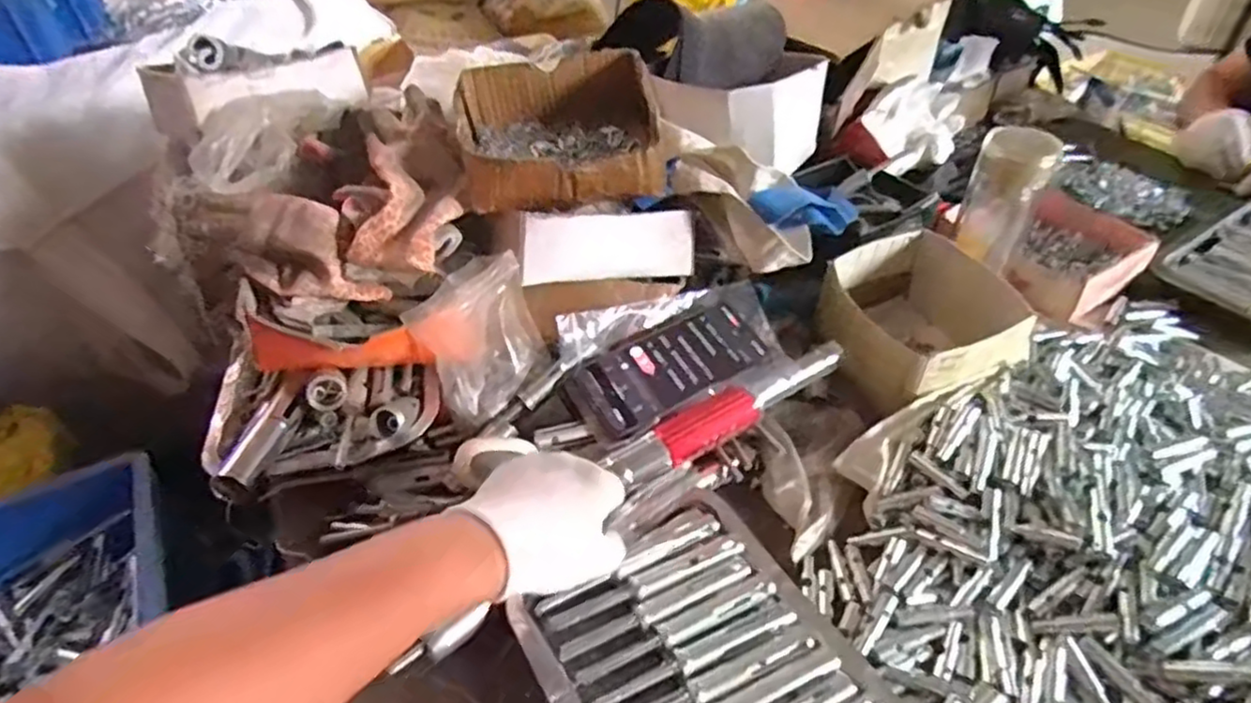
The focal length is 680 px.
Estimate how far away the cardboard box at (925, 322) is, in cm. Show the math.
Opposite edges: (842, 370), (1022, 297)
Physical span ≈ 18.5 cm
Span in the image = √((1022 − 842)² + (370 − 297)²) = 194 px
Distance from the camera = focal length × physical span ÷ span in the image = 680 × 18.5 ÷ 194 = 64.8 cm
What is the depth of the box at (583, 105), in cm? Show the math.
Opposite edges: (460, 146), (660, 118)
Physical span ≈ 18.3 cm
Span in the image = √((660 − 460)² + (146 − 118)²) = 202 px
Distance from the camera = focal length × physical span ÷ span in the image = 680 × 18.3 ÷ 202 = 61.6 cm
